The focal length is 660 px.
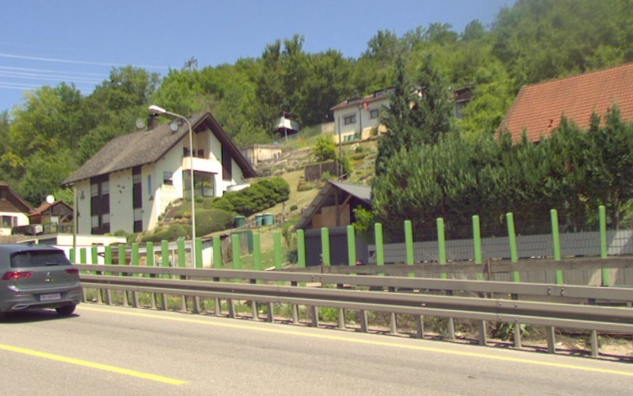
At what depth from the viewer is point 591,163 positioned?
1753 centimetres

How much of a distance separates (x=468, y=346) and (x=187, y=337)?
4.26m

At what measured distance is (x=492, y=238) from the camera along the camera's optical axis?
20176 mm

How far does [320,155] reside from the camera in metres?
68.6

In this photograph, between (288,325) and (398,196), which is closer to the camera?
(288,325)

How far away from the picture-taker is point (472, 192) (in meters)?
19.4

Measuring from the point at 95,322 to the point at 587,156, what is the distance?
12877mm

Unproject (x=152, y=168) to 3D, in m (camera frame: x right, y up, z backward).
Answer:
(-13.45, 2.37, -52.85)

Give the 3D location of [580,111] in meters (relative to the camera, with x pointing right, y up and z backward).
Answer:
(12.06, 3.81, -31.54)

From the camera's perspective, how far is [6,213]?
6859 centimetres

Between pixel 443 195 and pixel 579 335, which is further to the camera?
pixel 443 195

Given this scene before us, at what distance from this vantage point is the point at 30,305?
11.0 metres

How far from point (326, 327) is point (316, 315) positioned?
1.21 m

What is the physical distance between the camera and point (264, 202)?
54.1 m

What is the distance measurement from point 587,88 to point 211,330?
27.6 m

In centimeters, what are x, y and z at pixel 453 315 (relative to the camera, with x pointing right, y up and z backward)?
(197, -167, -971)

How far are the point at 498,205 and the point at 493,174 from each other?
837 millimetres

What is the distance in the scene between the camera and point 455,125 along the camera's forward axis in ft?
89.0

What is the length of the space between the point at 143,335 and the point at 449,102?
19.3 meters

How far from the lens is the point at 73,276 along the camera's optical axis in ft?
35.9

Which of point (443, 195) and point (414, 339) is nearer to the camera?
point (414, 339)

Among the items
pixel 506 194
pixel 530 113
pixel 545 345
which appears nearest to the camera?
pixel 545 345

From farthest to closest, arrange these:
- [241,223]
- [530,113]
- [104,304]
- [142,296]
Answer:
1. [241,223]
2. [530,113]
3. [142,296]
4. [104,304]
